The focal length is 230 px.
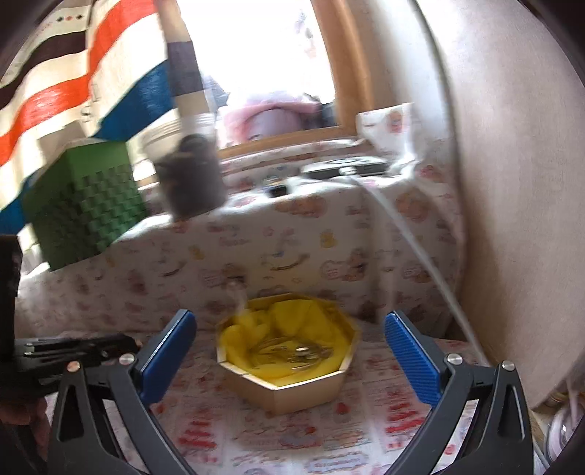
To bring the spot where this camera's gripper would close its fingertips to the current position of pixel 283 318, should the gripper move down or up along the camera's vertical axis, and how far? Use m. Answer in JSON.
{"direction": "down", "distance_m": 0.035}

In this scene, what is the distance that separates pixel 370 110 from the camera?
0.885 feet

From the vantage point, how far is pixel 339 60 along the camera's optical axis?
0.265m

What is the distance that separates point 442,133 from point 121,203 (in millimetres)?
414

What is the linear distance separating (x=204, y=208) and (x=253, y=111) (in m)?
0.223

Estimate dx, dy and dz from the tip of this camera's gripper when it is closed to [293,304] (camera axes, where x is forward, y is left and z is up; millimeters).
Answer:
(98, -2, -24)

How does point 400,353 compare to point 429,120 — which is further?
point 429,120

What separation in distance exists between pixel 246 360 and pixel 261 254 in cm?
10.0

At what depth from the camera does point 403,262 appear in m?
0.229

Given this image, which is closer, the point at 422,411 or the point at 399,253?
the point at 422,411

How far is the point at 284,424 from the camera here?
5.29 inches

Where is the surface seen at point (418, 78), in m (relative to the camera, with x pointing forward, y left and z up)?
(0.185, -0.158, 0.209)

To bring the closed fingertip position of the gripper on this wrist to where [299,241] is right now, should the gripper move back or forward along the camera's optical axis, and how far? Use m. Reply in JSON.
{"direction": "forward", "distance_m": 0.081}

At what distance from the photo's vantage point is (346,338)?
19.3 centimetres

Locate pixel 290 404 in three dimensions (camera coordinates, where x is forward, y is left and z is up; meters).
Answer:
(0.137, 0.000, -0.118)

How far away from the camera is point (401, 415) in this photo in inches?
5.01

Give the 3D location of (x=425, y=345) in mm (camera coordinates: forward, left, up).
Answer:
(71, -54, -39)

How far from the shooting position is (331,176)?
22.8 centimetres

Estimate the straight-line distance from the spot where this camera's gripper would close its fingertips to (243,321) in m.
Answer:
0.075

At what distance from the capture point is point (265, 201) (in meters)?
0.205

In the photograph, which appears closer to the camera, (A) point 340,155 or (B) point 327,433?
(B) point 327,433

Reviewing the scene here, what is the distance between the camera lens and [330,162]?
0.855 ft

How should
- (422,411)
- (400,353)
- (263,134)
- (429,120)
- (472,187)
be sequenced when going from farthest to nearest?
(263,134) > (429,120) > (472,187) > (422,411) > (400,353)

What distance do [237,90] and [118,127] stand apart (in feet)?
0.716

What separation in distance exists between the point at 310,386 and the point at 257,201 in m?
0.164

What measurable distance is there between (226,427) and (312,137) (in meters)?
0.379

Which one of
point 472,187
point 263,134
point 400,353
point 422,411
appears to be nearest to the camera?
point 400,353
